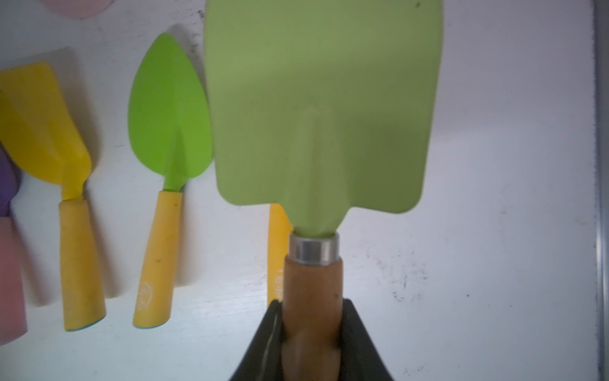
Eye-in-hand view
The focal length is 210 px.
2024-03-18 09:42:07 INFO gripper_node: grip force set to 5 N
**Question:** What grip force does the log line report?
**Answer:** 5 N

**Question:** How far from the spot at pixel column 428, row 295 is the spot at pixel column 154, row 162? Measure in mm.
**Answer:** 269 millimetres.

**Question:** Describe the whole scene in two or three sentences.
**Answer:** A flat green shovel with a brown handle is held up close to the camera by dark gripper fingers at the bottom edge. Below it, on a whitish surface, lie several colourful small garden-style tools, including a yellow one and a bright green one with yellow handles. The right side of the surface is mostly empty apart from a few small marks.

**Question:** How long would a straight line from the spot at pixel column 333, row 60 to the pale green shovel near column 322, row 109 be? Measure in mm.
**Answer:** 14 millimetres.

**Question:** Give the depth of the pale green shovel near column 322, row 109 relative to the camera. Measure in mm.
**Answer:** 72 millimetres.

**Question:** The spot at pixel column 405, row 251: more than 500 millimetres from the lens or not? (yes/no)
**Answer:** No.

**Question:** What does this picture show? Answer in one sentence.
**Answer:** It shows a gripper holding a green shovel above a pale surface where other colourful small hand tools are laid out.

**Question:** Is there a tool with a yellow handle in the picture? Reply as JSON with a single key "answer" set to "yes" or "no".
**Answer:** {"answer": "yes"}

